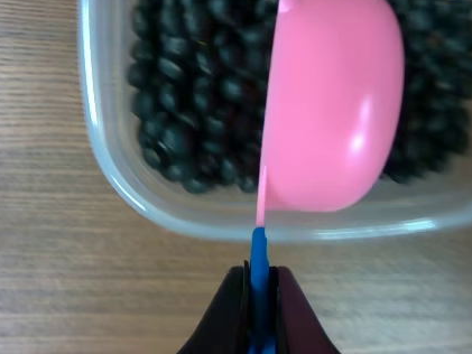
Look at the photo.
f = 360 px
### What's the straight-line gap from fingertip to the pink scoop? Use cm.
5.2

